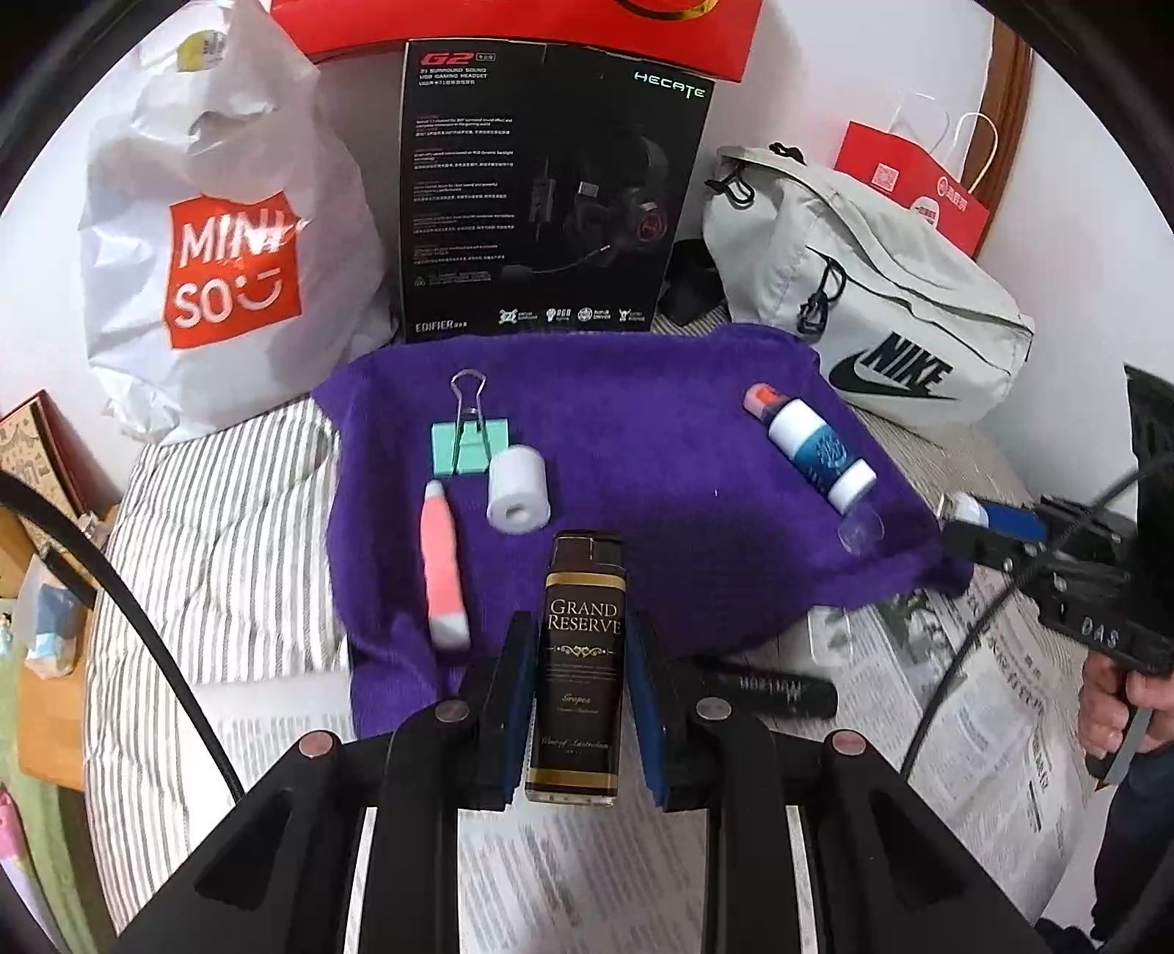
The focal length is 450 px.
**Wiping the photo from its right edge toward its left edge, which gets reached sooner, the blue-and-white bottle at x=819, y=452 or the pink-and-white pen-shaped cutter?
A) the blue-and-white bottle B) the pink-and-white pen-shaped cutter**
A

**If things can only be pushed rightward in the camera's view, which of the blue-and-white bottle at x=819, y=452 or the mint binder clip should be pushed to widen the gap between them?
A) the blue-and-white bottle B) the mint binder clip**
A

